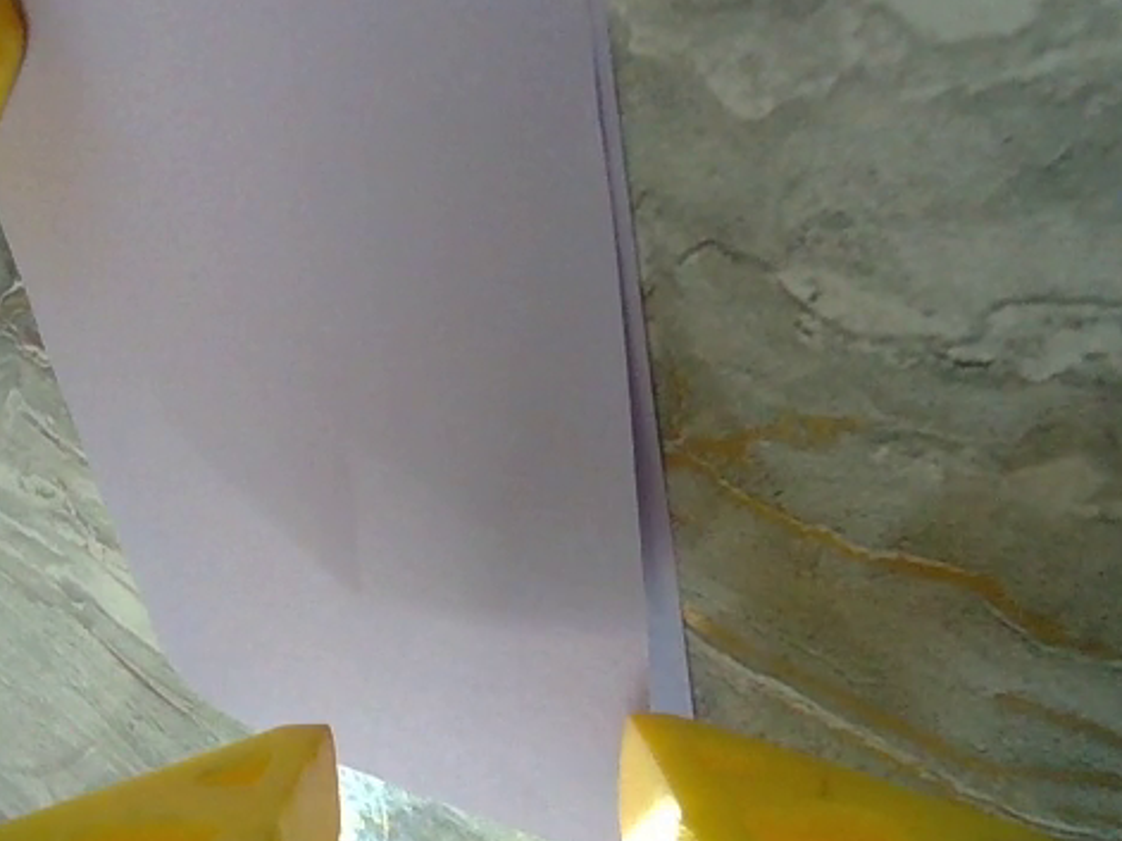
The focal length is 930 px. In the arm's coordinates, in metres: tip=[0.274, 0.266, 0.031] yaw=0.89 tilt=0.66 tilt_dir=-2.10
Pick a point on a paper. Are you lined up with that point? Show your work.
Paper: at (296, 160)
Going straight down, the gripper lands at: (568, 667)
Error right in the image: about -0.032 m
Error up in the image: about 0.052 m
Image right, in the arm's axes = (cos(yaw), sin(yaw)) = (cos(0.89), sin(0.89)) = (0.629, 0.777)
Image up, in the arm's axes = (-sin(yaw), cos(yaw)) = (-0.777, 0.629)
Move = error right * image right + error up * image up = -0.032 * (0.629, 0.777) + 0.052 * (-0.777, 0.629) = (-0.061, 0.008) m
Goal = tip + move = (0.274, 0.266) + (-0.061, 0.008) = (0.213, 0.274) m
Distance to move = sqrt((-0.061)^2 + 0.008^2) = 0.062 m
Lined up (within 0.02 m)? 0.062 >= 0.02, so no
